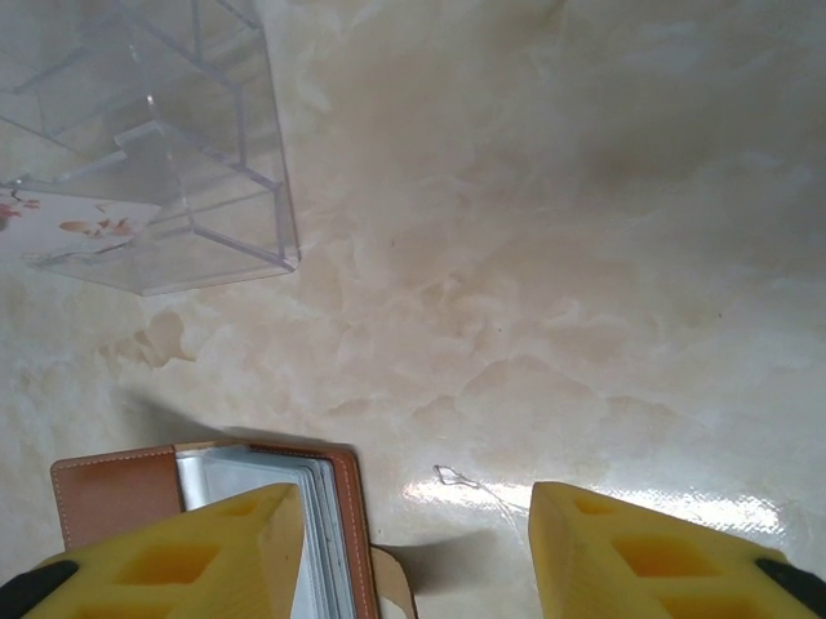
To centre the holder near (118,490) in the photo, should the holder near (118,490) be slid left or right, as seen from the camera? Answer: Right
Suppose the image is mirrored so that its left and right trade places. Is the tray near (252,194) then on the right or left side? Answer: Right
